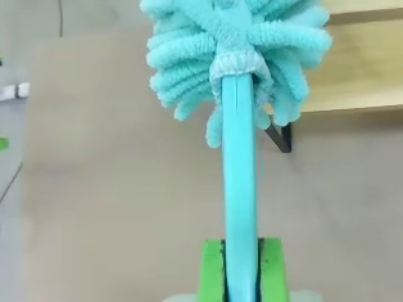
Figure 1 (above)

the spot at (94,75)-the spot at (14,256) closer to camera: spot at (94,75)
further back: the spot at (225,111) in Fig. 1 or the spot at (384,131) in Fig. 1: spot at (384,131) in Fig. 1
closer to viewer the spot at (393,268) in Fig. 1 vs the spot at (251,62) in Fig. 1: spot at (251,62) in Fig. 1
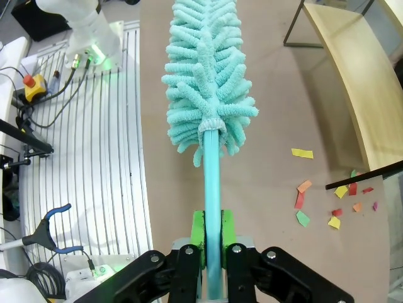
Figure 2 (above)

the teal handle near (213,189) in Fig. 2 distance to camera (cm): 13.1
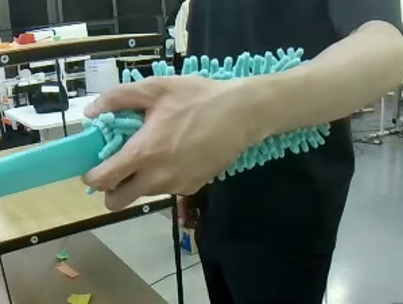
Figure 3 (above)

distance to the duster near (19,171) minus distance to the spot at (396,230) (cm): -227.9
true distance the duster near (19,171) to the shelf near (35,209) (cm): 20.7
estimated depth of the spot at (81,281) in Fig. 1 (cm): 61.9
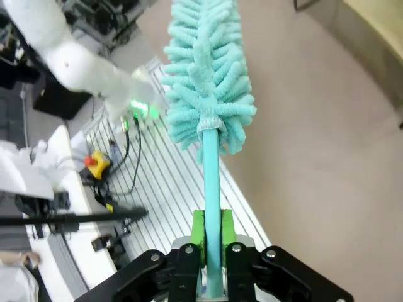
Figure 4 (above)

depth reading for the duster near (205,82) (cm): 13.3
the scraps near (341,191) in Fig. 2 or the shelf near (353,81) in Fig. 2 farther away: scraps
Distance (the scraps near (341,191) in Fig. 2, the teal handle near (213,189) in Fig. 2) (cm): 46.2
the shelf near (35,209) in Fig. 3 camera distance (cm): 52.4
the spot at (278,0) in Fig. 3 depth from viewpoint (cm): 61.5
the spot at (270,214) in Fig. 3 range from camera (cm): 71.9
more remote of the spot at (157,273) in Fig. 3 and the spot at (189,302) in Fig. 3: spot at (157,273) in Fig. 3
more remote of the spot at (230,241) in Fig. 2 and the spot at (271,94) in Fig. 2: spot at (271,94) in Fig. 2
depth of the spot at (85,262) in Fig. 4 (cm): 70.5
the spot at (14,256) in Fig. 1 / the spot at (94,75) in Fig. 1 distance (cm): 124.3
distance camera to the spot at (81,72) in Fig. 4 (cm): 46.5
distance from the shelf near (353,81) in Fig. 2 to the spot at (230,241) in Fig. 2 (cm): 40.8
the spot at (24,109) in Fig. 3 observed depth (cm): 224.1
